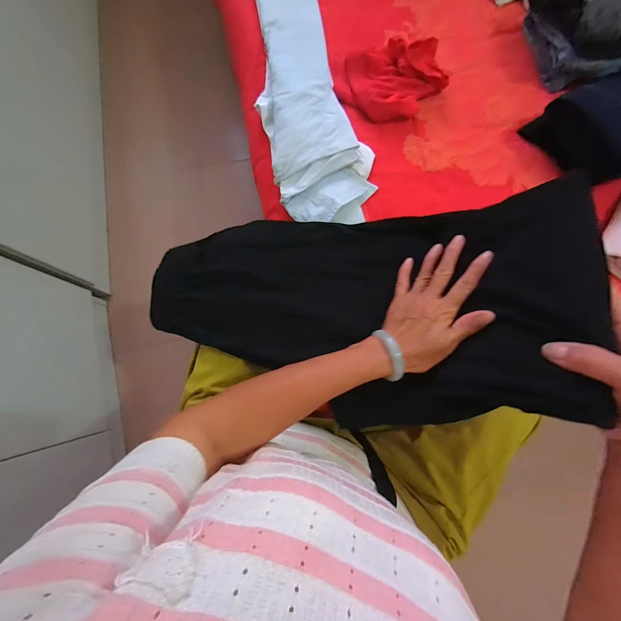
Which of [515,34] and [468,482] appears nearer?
[468,482]

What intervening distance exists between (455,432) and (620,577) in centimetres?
21.5

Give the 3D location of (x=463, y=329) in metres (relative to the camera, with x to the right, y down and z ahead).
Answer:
(0.168, 0.021, 0.316)

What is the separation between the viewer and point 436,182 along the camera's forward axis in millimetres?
510

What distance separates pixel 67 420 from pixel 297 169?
0.745 meters

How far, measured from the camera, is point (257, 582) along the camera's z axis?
16.1cm

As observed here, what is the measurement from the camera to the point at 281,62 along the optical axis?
0.500 metres

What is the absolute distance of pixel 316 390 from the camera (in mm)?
318

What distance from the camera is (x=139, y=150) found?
0.877 meters

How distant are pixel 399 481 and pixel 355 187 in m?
0.467

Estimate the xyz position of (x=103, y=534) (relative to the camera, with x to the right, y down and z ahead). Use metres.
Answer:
(-0.120, 0.129, 0.166)

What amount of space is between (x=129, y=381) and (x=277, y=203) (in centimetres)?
73.3

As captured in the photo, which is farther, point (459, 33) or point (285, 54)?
point (459, 33)

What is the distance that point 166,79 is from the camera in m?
0.935

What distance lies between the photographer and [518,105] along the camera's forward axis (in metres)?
0.550

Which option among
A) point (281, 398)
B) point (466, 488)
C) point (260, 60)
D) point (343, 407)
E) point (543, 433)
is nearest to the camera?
point (281, 398)

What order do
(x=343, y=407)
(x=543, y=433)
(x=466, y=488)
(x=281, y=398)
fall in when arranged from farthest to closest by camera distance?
(x=543, y=433) > (x=466, y=488) > (x=343, y=407) > (x=281, y=398)

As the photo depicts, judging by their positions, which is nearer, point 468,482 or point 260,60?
point 468,482

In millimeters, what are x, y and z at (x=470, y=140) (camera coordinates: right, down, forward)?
(293, -312, 527)

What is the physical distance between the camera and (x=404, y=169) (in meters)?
0.513

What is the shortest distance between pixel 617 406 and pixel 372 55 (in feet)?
2.023

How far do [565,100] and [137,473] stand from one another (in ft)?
2.490

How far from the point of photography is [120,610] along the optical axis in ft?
0.431
